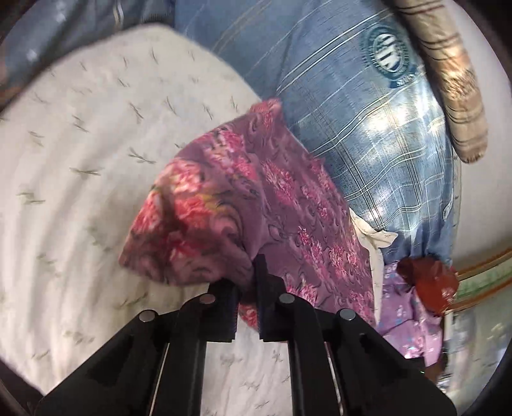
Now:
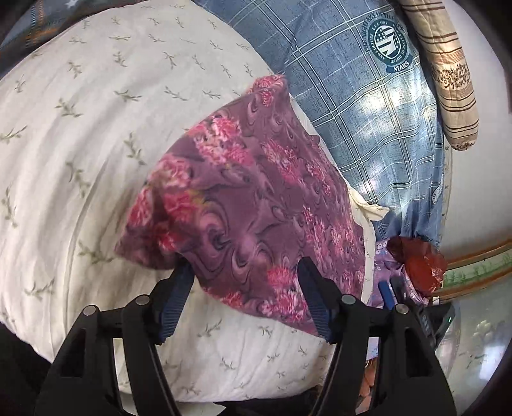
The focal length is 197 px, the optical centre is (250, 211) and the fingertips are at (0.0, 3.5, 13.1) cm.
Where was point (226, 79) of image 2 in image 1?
[208, 120]
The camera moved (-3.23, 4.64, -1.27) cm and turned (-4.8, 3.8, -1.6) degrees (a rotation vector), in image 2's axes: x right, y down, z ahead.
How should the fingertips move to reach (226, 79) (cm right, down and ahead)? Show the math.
In image 1: (208, 120)
Lens distortion: noticeable, but triangulation still works here
Without the rotation = (208, 120) rotated by (4.8, -3.8, 1.6) degrees = (195, 96)
Parallax in x = 195 - 226 = -31 px
Pixels from centre = 195 - 250 = -55 px
Depth = (focal length × move right - pixels from centre × move ahead) / parallax = (197 × (-3.23) - (-55) × (-1.27)) / (-31) = (-636.31 - 69.85) / (-31) = -706.16 / (-31) = 22.8 cm
Right of the camera ≈ -3.3 cm
Down from the camera ≈ -18.3 cm
Offset = (right, down, depth) - fingertips = (-3.3, -18.3, 22.8) - (0.0, 3.5, 13.1) = (-3.3, -21.8, 9.7) cm
Between the fingers? no
